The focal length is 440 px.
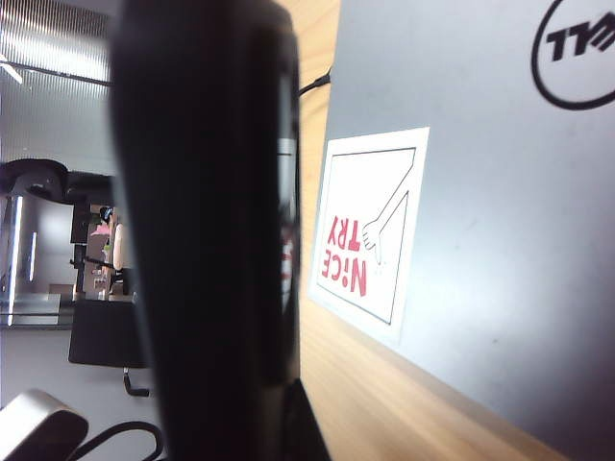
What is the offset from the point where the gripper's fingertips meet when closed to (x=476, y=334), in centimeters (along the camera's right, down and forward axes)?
(6.4, -0.2, 5.1)

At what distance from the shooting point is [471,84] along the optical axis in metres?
0.157

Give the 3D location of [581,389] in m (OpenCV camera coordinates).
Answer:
(0.070, 0.042, 0.113)

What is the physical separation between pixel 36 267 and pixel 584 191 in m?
5.179

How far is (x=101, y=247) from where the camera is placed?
423.0cm

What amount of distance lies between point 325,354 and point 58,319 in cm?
476.4

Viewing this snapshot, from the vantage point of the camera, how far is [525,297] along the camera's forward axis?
5.15 inches

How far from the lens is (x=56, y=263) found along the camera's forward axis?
4469mm

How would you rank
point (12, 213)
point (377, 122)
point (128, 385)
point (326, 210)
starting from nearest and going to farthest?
point (377, 122) → point (326, 210) → point (128, 385) → point (12, 213)

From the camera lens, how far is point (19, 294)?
14.349 feet

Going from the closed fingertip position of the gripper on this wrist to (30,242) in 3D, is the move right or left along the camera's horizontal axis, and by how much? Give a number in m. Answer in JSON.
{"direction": "left", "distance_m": 2.818}

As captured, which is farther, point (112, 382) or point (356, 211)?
point (112, 382)

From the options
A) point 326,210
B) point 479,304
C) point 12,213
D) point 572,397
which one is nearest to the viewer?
point 572,397

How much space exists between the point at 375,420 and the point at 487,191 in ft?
0.465

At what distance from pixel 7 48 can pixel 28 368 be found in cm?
237.5

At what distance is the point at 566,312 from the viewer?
0.389 feet

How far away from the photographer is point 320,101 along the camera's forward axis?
0.327 meters

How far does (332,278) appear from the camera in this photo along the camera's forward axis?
0.241m

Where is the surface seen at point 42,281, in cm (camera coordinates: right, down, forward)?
(-273.4, 53.5, 444.4)

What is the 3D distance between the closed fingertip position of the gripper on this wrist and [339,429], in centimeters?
18.6

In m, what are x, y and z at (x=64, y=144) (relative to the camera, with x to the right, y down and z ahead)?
(-2.114, -0.721, 3.742)

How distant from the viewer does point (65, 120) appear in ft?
11.845

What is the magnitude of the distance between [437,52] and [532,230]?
3.40 inches

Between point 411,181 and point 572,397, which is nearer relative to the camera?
point 572,397

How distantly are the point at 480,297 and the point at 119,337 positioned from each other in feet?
9.161

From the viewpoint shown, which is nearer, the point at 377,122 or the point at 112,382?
the point at 377,122

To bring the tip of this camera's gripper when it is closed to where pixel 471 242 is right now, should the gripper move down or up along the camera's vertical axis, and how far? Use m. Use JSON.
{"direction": "up", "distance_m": 0.033}
